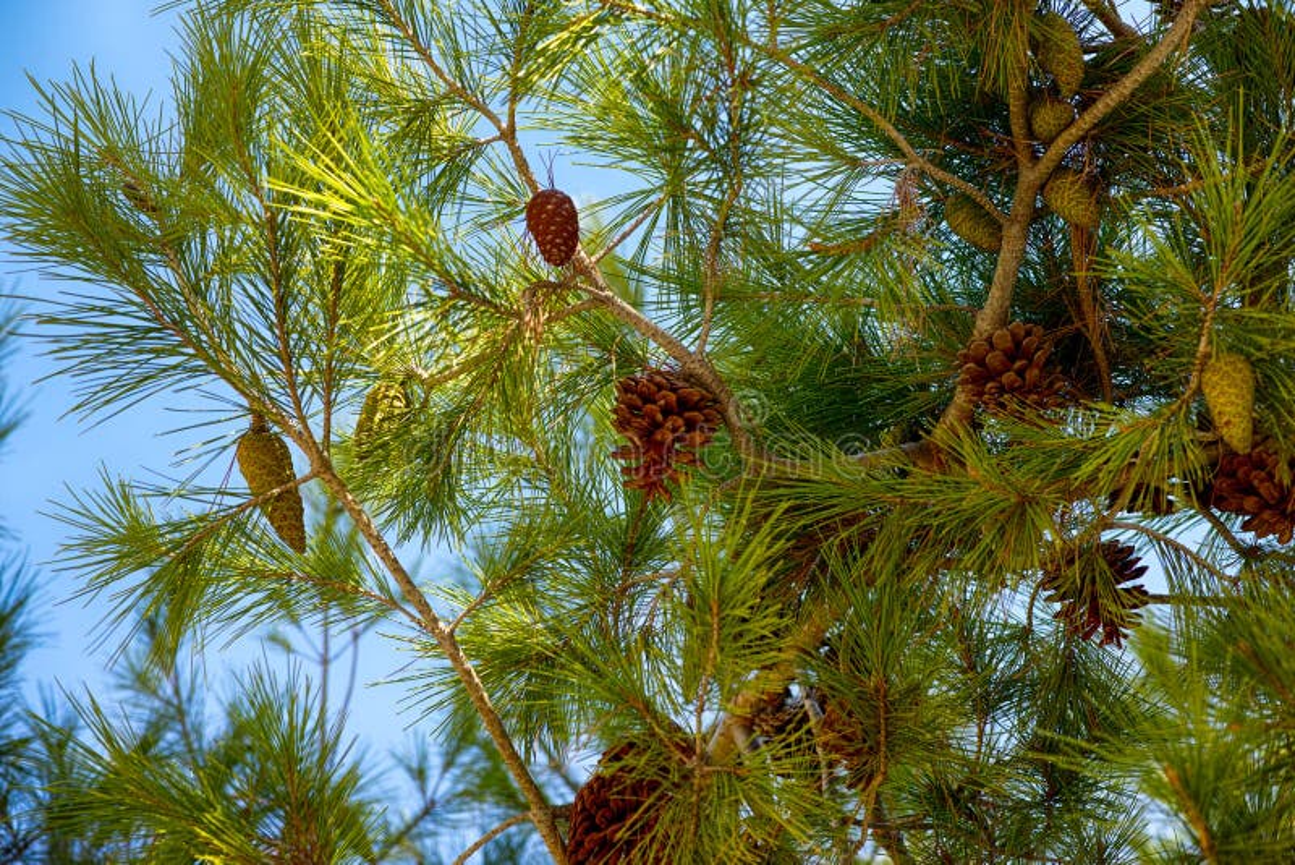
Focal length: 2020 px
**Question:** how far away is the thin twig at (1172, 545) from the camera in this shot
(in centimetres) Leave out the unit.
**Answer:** 122.8

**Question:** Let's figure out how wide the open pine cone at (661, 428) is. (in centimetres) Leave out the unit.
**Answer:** 5.9

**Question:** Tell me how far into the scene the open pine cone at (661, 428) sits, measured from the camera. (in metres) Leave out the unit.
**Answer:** 1.162

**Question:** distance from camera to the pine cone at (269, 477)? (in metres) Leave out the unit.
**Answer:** 1.176

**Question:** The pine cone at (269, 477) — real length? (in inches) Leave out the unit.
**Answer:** 3.3

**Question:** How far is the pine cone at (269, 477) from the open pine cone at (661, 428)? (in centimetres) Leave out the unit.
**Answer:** 23.1

